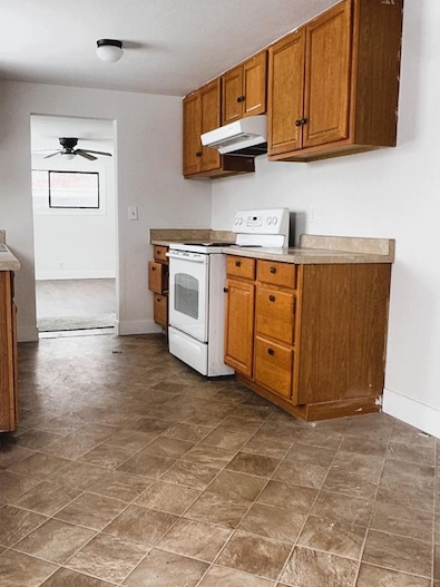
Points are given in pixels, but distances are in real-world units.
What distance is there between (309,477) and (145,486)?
2.25 feet

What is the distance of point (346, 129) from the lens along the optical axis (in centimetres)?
283

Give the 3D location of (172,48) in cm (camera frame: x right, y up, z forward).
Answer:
(-33, 168, 369)

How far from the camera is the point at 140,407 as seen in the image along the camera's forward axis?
3122 millimetres

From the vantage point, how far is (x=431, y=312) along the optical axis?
279cm

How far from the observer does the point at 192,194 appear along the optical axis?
5.31 m

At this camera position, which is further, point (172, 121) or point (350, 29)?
point (172, 121)

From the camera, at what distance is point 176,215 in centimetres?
527

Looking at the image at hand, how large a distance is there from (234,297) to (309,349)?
0.79 metres

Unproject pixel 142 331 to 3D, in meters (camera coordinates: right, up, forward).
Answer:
(-0.76, -0.37, 5.22)

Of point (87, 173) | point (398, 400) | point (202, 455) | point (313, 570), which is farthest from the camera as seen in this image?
point (87, 173)

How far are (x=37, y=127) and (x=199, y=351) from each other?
438cm

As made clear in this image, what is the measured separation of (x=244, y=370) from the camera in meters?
3.39

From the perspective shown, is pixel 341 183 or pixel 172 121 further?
pixel 172 121

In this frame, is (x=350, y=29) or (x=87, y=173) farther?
(x=87, y=173)

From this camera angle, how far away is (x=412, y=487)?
88.3 inches

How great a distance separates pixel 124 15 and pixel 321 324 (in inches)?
81.4

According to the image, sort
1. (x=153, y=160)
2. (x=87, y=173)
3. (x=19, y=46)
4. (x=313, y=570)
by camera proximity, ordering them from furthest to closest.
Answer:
(x=87, y=173) > (x=153, y=160) > (x=19, y=46) > (x=313, y=570)

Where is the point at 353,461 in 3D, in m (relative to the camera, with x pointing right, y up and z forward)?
(0.59, -0.75, 2.46)

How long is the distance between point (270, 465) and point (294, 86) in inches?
86.5

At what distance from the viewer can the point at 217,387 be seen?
355 centimetres

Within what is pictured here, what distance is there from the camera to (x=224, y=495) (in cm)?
212

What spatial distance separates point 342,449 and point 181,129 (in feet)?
11.8
